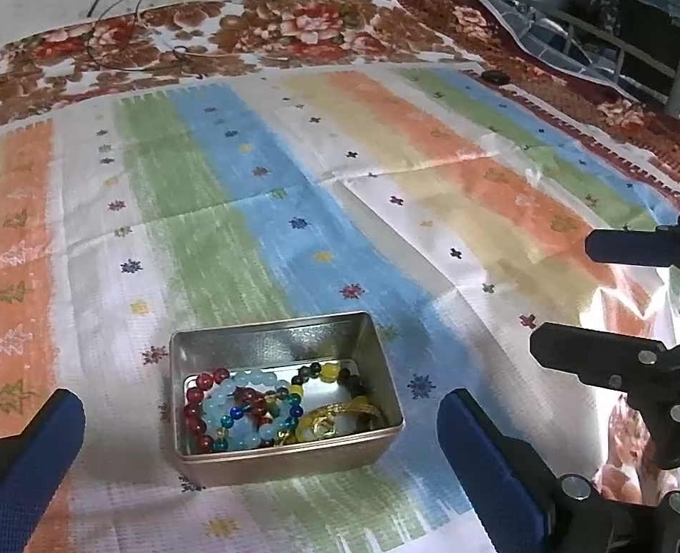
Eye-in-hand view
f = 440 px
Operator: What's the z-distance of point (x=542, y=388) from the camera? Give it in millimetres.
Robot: About 357 mm from the camera.
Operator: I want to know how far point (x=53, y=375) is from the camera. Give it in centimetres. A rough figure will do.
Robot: I'd say 30 cm.
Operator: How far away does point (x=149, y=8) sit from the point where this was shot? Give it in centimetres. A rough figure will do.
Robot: Somewhere near 96 cm.
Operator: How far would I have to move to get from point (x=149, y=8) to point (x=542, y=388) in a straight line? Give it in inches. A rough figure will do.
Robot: They're about 49 in apart.
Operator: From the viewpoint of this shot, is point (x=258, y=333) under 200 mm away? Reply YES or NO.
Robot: NO
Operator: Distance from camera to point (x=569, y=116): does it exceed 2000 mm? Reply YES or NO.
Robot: NO
